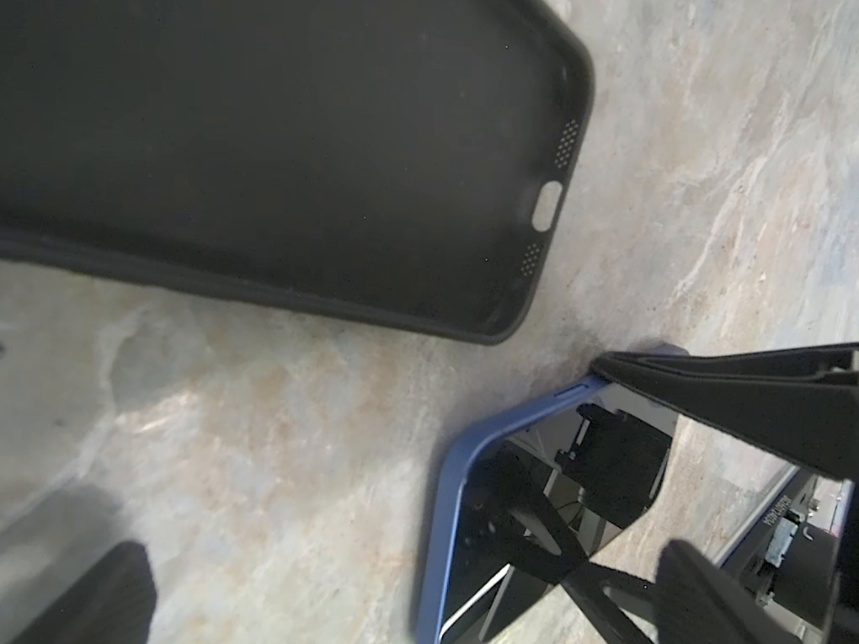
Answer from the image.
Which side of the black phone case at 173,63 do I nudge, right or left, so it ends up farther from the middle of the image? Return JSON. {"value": "right"}
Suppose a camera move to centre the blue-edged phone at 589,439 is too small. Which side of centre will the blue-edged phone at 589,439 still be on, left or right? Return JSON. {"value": "right"}
